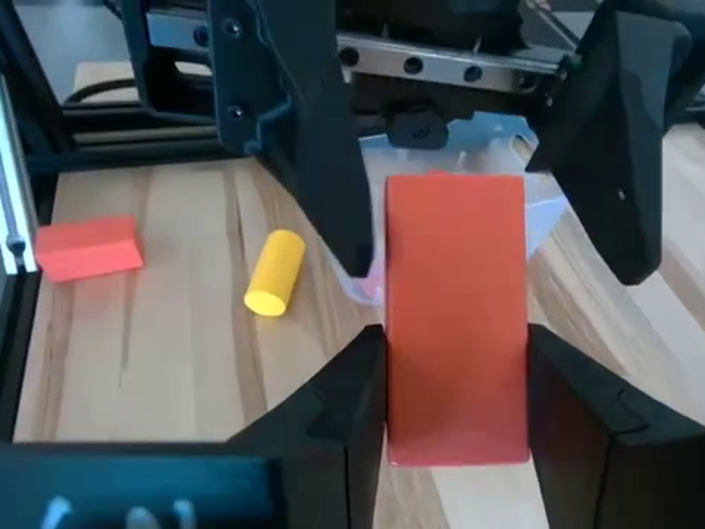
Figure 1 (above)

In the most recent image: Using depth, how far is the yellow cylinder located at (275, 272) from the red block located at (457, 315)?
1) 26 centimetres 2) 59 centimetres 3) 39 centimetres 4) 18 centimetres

1)

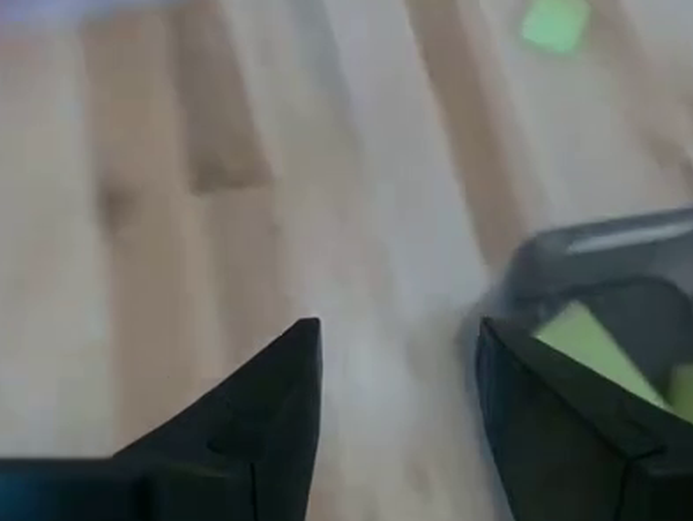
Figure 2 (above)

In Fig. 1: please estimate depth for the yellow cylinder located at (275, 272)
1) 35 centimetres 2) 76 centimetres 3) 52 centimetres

1)

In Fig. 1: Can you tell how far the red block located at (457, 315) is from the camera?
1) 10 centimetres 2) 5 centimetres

1)

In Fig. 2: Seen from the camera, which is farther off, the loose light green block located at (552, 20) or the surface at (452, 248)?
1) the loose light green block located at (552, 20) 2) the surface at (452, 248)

1)

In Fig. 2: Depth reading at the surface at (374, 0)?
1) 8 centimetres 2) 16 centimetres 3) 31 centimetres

3)

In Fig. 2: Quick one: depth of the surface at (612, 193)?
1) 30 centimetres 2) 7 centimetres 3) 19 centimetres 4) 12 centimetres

1)

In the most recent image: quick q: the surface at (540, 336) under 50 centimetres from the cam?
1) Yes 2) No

1)

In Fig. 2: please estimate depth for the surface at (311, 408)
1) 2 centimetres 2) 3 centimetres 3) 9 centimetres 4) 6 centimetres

3)

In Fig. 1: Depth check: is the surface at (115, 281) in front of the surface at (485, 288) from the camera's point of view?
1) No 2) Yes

1)

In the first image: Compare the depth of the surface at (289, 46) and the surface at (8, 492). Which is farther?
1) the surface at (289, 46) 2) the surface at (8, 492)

1)

